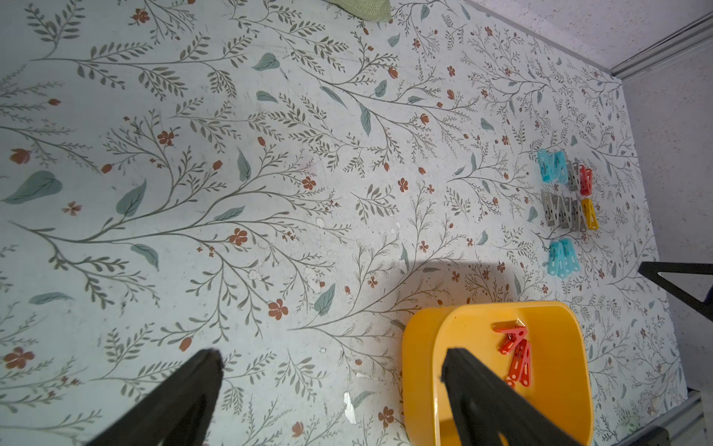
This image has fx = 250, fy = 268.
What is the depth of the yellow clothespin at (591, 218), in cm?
47.0
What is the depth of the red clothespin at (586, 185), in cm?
51.9
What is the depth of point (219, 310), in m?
0.231
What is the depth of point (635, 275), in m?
0.545
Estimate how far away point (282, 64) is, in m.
0.291
